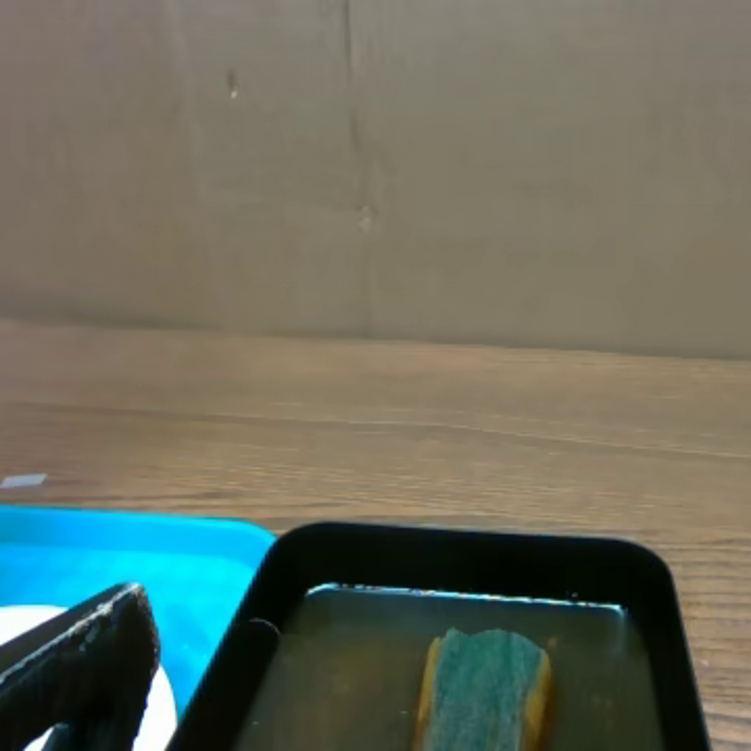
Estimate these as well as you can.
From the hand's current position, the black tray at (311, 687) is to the left.
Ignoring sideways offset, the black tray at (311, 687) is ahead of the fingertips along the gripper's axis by 13 cm.
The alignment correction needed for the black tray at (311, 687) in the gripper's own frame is 7 cm to the left and 17 cm down.
